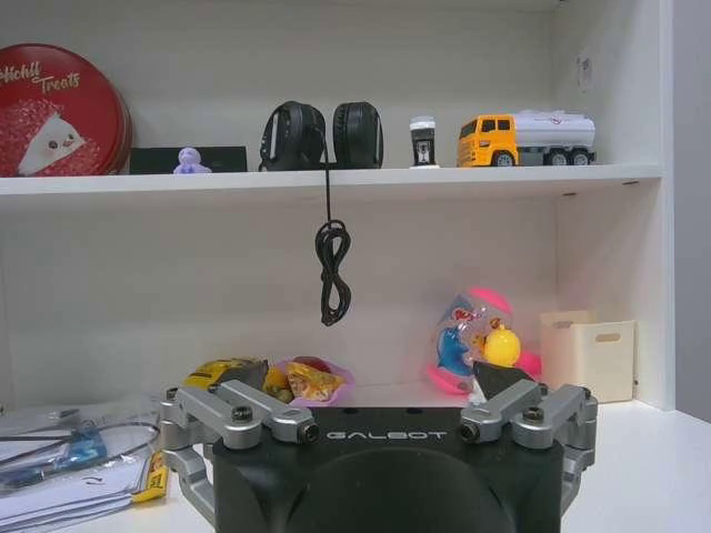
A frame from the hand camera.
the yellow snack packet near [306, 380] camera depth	58.5 centimeters
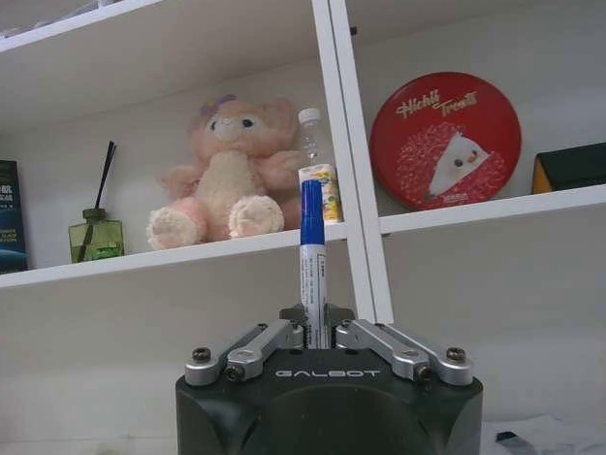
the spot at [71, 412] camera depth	75.2 centimeters
